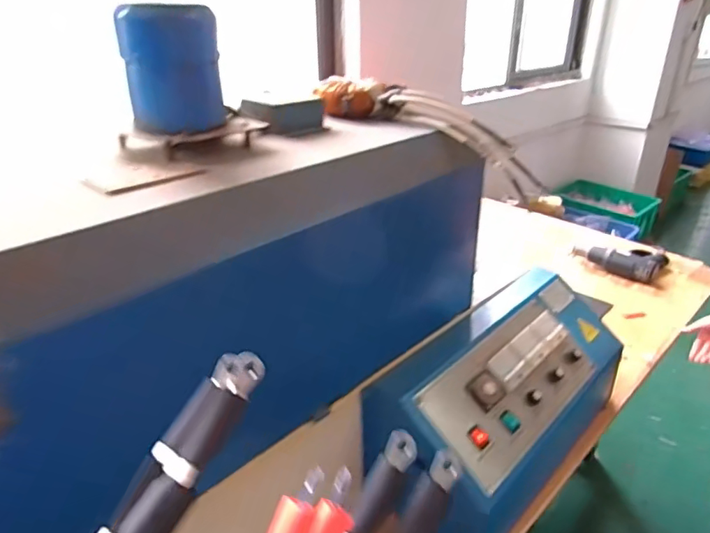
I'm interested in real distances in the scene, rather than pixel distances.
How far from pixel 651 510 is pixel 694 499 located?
6.45 inches

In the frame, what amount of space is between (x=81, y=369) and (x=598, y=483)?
169.0cm

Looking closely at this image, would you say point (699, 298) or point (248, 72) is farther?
point (248, 72)

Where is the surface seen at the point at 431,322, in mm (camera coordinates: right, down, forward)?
(135, 96, 894)

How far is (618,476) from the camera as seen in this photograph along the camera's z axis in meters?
1.99

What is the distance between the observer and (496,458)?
721 mm

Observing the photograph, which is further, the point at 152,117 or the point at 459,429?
the point at 459,429

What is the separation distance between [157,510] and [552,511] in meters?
1.80

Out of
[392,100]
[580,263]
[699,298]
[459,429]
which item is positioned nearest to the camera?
[459,429]

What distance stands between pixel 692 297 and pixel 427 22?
4.957ft

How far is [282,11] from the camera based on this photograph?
5.959 feet

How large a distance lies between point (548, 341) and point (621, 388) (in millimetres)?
349

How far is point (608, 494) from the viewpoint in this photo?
1633 mm

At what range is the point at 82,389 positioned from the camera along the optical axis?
46.7 cm

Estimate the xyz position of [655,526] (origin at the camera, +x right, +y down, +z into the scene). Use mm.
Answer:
(1071, 923, 1807)

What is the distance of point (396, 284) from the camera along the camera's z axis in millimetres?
842

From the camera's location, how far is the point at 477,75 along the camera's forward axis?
2656mm

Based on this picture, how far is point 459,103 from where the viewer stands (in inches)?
96.02

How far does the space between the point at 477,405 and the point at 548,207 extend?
2027 millimetres

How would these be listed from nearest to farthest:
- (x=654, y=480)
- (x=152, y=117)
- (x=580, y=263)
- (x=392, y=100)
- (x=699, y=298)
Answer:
1. (x=152, y=117)
2. (x=392, y=100)
3. (x=699, y=298)
4. (x=580, y=263)
5. (x=654, y=480)

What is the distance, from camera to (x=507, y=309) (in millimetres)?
908

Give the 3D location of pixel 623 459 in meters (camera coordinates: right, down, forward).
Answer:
(1.064, 0.759, 2.007)

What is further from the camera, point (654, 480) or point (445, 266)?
point (654, 480)
